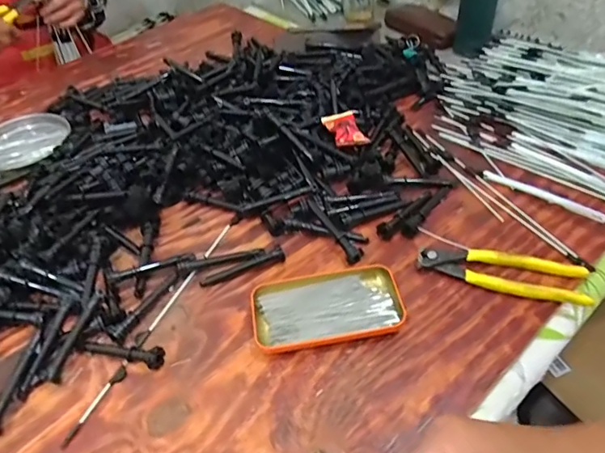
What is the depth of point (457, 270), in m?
0.465
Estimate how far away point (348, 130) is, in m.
0.619
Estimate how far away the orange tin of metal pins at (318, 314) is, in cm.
45.7
